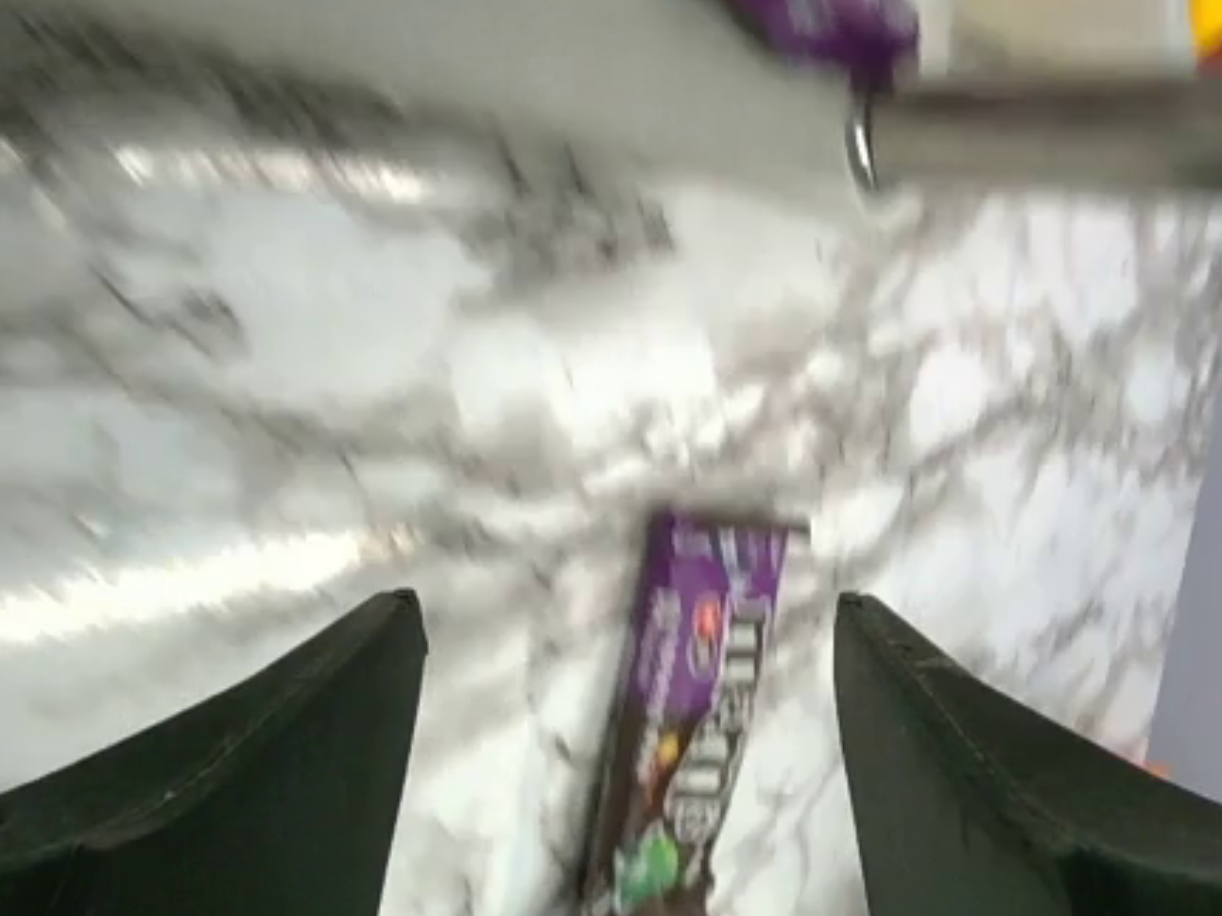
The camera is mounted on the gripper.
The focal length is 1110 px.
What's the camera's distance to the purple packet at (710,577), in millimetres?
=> 304
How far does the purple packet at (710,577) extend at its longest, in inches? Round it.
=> 5
